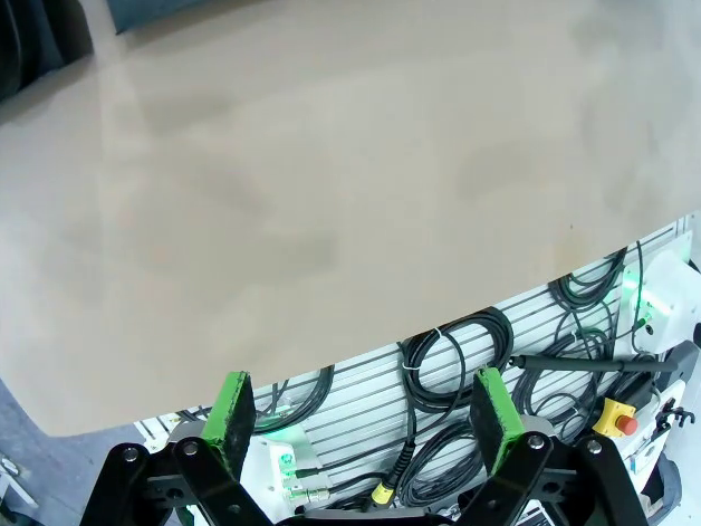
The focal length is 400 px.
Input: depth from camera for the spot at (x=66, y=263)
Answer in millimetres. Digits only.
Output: 269
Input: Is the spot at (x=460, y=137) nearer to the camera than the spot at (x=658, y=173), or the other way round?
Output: spot at (x=460, y=137)
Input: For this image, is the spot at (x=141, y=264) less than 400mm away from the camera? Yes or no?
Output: yes
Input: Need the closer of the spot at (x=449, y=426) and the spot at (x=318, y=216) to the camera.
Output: spot at (x=318, y=216)
